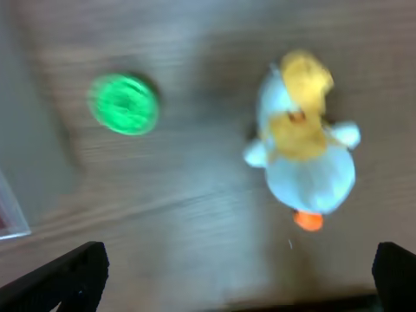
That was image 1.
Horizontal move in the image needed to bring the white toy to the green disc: left.
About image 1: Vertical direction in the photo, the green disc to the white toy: down.
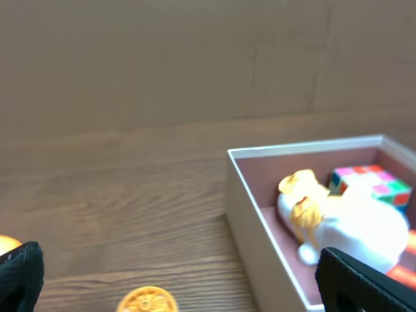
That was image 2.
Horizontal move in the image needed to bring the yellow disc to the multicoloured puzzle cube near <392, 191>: right.
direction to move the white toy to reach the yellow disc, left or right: left
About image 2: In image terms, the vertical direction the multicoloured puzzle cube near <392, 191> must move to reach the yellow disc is down.
